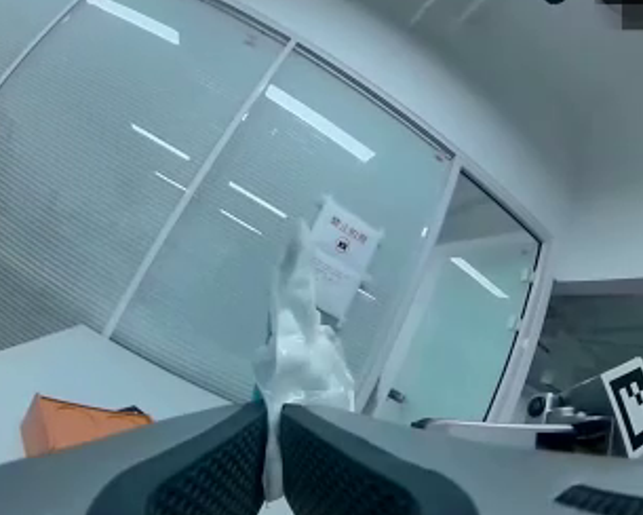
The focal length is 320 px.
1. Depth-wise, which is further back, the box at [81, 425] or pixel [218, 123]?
pixel [218, 123]
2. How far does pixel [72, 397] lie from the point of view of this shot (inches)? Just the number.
21.9
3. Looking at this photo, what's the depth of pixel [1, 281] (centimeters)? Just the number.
90.2
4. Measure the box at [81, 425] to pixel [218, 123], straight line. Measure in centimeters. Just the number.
122.9
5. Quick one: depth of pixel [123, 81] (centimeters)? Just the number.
112.2
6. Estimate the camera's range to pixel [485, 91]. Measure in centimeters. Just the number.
187.1
